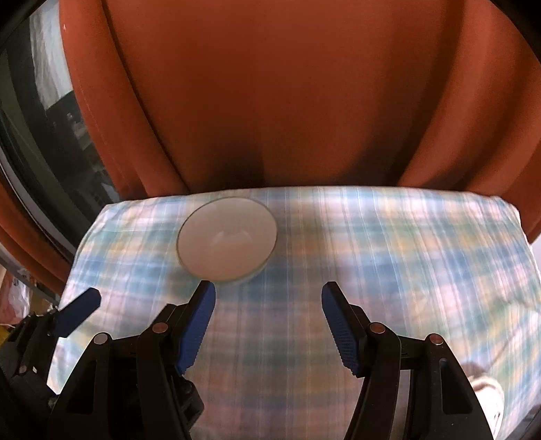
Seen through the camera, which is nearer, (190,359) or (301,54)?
(190,359)

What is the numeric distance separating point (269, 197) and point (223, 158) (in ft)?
0.342

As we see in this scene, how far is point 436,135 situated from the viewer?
25.4 cm

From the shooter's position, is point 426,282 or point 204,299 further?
point 426,282

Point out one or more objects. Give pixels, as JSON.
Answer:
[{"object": "white plate", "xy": [488, 393]}]

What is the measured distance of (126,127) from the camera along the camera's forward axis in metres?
0.266

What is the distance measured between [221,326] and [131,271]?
0.181 meters

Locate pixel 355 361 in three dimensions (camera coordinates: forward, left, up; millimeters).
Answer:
(62, -32, -52)

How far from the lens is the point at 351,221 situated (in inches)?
13.16

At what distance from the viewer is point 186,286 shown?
27.5cm

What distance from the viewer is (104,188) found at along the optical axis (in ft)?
3.765

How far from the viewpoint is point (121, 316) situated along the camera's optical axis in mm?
240

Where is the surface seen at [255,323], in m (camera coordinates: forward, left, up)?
(0.241, 0.018, -0.126)

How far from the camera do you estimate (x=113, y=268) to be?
295 mm

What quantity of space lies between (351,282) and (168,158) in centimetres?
34.9

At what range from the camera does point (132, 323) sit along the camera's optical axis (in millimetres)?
235

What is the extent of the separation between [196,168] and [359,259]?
1.013ft

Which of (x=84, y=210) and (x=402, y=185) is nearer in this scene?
(x=402, y=185)
